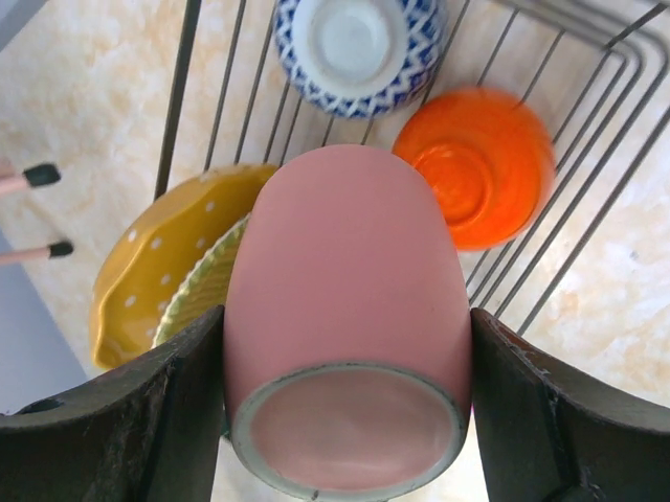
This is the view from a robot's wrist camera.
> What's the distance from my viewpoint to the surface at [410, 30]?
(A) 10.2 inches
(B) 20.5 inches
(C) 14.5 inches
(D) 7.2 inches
A
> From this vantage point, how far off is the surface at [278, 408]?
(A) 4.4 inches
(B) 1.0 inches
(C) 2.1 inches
A
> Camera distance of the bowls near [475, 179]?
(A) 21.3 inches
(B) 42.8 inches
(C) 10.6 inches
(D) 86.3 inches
C
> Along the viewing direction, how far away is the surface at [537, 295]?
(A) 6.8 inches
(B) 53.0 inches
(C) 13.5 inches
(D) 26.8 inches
C
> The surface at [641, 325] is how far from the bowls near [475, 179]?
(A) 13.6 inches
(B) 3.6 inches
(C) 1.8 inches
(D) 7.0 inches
D
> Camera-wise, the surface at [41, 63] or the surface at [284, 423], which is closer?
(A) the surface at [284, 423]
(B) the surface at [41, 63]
A
